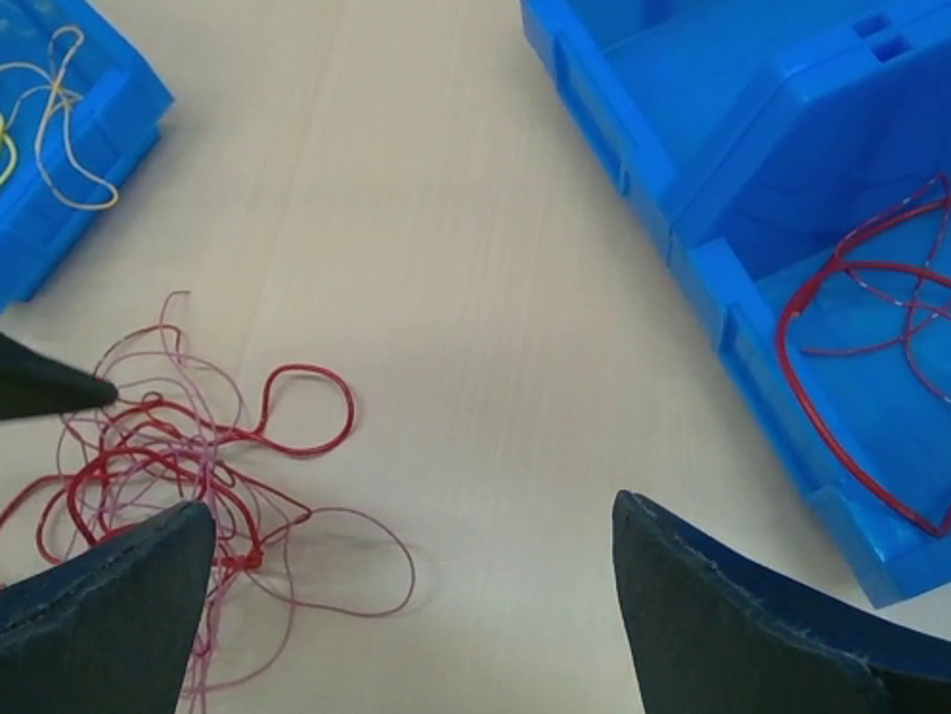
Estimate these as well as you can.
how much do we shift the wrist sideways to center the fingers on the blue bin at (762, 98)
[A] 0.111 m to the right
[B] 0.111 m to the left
A
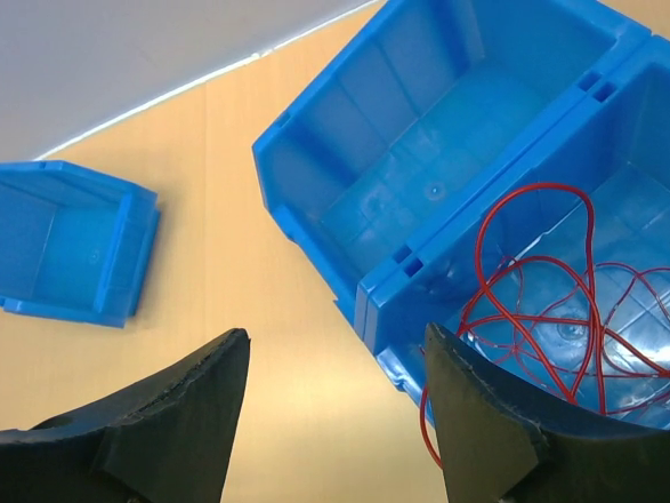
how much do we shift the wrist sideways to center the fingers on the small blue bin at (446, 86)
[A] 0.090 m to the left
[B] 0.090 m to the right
B
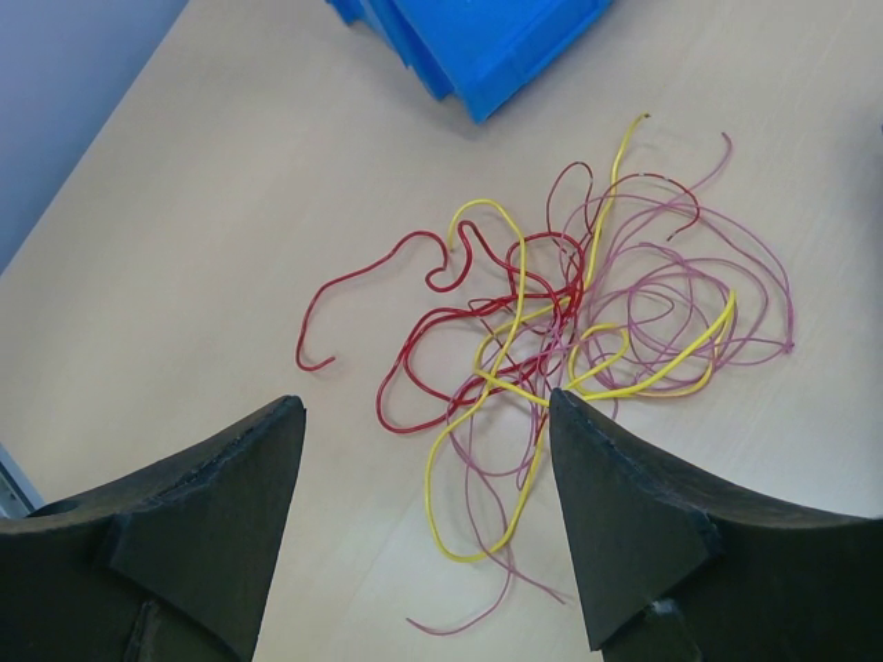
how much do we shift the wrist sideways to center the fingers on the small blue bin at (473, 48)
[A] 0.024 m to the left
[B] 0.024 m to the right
B
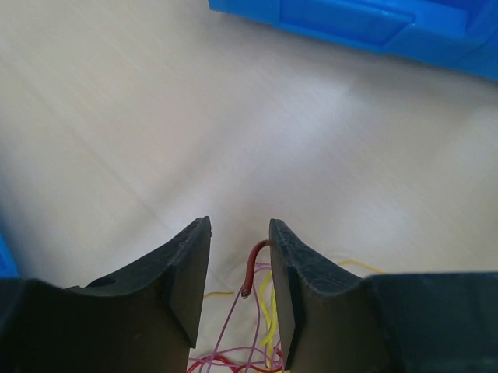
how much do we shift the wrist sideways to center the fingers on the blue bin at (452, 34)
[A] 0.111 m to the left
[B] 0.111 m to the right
B
